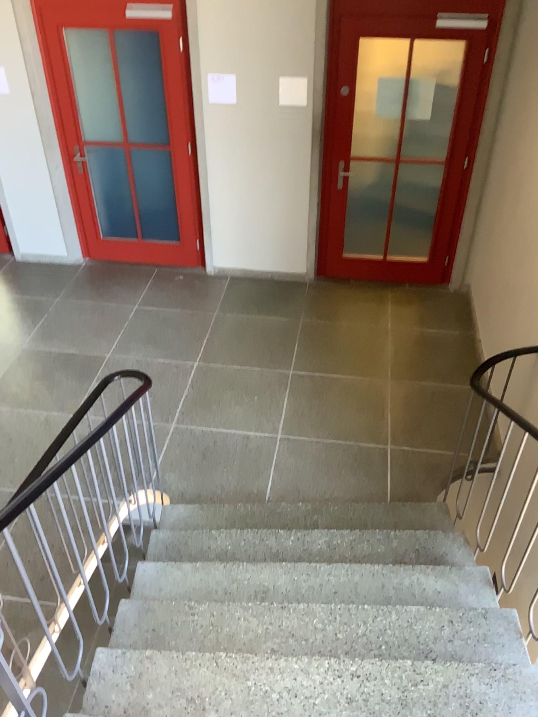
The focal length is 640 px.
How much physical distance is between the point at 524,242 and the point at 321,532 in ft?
7.23

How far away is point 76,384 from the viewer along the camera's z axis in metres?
4.60

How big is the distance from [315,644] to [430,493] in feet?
5.54

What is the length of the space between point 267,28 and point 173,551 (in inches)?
145

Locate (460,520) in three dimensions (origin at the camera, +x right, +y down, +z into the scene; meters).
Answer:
(1.01, 0.85, 3.37)

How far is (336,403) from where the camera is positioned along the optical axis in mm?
4492

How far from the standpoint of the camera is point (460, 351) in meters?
4.85

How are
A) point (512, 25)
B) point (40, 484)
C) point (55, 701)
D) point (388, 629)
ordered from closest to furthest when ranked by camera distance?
1. point (55, 701)
2. point (388, 629)
3. point (40, 484)
4. point (512, 25)

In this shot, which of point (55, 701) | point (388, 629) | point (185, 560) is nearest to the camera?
point (55, 701)

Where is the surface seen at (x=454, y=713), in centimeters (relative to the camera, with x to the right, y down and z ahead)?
(61, 117, 211)

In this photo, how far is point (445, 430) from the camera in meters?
4.24

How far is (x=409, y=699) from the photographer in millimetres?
2166

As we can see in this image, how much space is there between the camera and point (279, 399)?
178 inches

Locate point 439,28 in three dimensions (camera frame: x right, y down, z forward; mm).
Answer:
(1198, -2320, 4505)

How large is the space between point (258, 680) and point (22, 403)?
9.48 feet

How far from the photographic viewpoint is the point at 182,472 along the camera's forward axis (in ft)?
13.0

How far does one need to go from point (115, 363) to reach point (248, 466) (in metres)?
1.44

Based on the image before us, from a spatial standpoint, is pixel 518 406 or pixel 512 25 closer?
pixel 518 406

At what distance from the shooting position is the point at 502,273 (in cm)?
438

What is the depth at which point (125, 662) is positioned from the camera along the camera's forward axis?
7.62 ft

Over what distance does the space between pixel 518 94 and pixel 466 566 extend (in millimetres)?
3076

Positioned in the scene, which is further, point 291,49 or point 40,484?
point 291,49

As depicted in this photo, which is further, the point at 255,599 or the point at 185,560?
the point at 185,560
